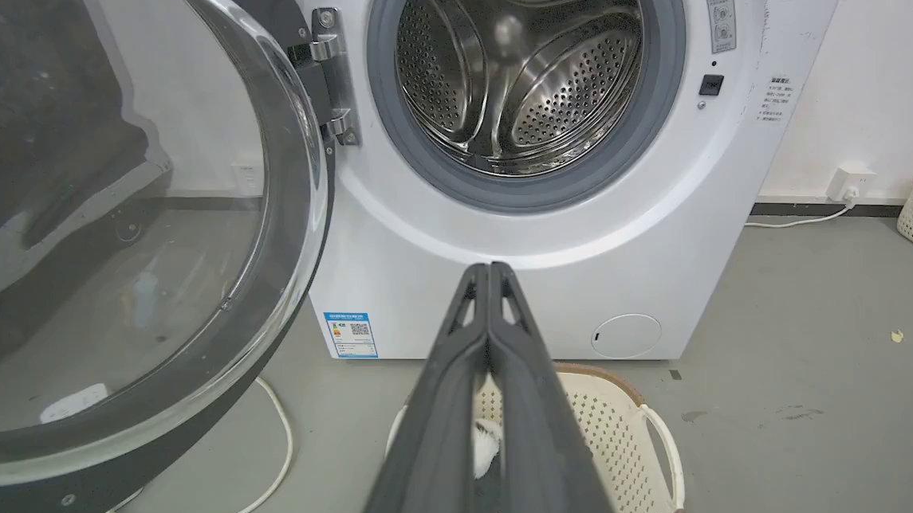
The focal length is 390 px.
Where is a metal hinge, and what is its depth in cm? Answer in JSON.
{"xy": [327, 21], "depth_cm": 37.8}
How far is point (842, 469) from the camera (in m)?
0.55
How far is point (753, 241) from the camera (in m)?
1.02
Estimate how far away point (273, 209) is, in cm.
30.8
